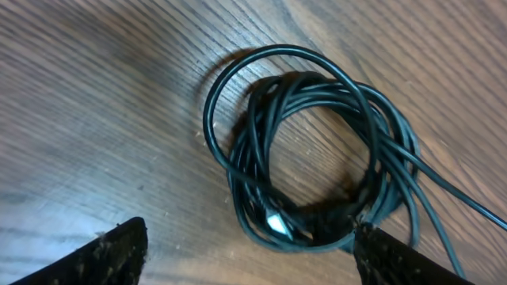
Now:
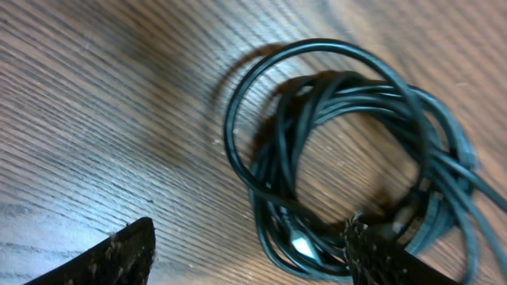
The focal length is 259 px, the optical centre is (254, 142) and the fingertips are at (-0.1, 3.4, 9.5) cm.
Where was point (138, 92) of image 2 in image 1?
[128, 91]
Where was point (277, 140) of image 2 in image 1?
[251, 131]
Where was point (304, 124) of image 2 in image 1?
[272, 117]
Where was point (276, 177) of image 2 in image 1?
[251, 164]
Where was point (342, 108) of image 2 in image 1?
[305, 103]
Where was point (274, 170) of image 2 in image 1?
[249, 158]
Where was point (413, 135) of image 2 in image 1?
[364, 124]
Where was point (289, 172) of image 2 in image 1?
[261, 158]
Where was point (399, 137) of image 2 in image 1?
[354, 126]
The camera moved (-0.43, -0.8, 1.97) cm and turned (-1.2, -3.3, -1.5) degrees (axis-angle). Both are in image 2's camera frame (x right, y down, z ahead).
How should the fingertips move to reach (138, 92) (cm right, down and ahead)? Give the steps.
In image 1: (128, 91)
Lens distortion: small
With the camera's turn undone = (128, 91) rotated by (1.2, 3.3, 1.5) degrees = (147, 84)
Parallax in x = 147 − 138 = 9 px, too small to triangulate
Depth ≈ 11.2 cm
Right of the camera = (x − centre x) × depth / focal length = (138 − 254) × 11.2 / 259 = -5.0 cm
Down from the camera = (y − centre y) × depth / focal length = (92 − 142) × 11.2 / 259 = -2.2 cm
Offset = (right, down, depth) − fingertips = (-5.0, -2.2, 11.2) − (-0.1, 3.4, 9.5) = (-4.9, -5.6, 1.7) cm
Between the fingers? no
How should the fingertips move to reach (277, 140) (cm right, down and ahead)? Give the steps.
In image 1: (251, 131)
Lens distortion: small
With the camera's turn undone = (251, 131) rotated by (1.2, 3.3, 1.5) degrees = (266, 126)
Parallax in y = 126 − 140 = -14 px
Pixels from centre = 126 − 142 = -16 px
Depth = (focal length × move down − pixels from centre × move ahead) / parallax = (259 × (-0.8) − (-16) × 1.97) / (-14) = (-207.2 − (-31.52)) / (-14) = -175.68 / (-14) = 12.5 cm
Right of the camera = (x − centre x) × depth / focal length = (277 − 254) × 12.5 / 259 = 1.1 cm
Down from the camera = (y − centre y) × depth / focal length = (140 − 142) × 12.5 / 259 = -0.1 cm
Offset = (right, down, depth) − fingertips = (1.1, -0.1, 12.5) − (-0.1, 3.4, 9.5) = (1.2, -3.5, 3.0) cm
Between the fingers? no
